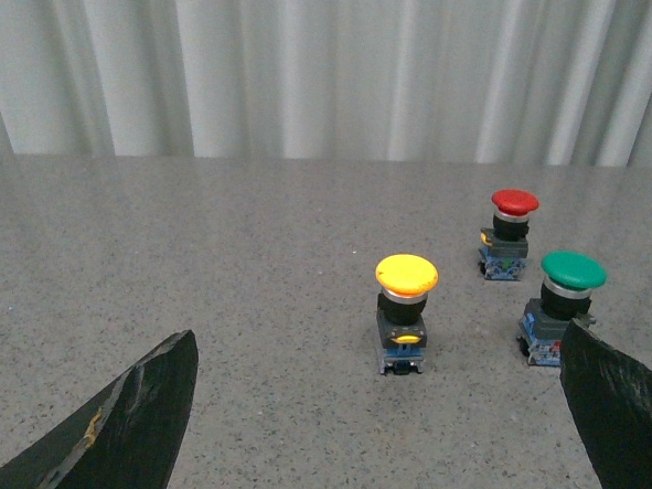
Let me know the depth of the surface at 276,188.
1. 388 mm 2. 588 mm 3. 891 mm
2
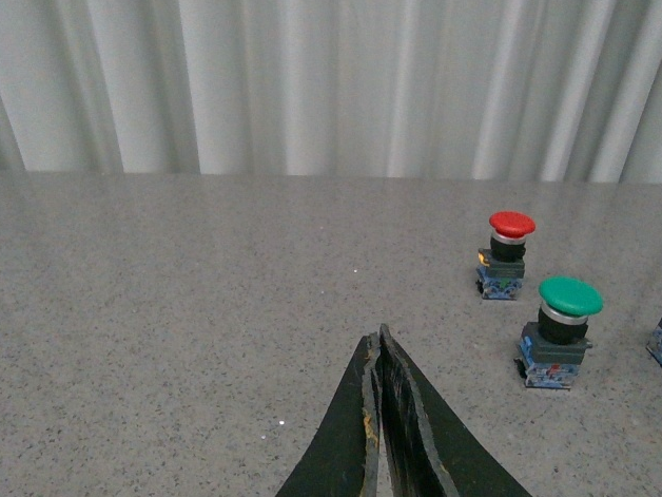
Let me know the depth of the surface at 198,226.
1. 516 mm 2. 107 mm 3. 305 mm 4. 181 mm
1
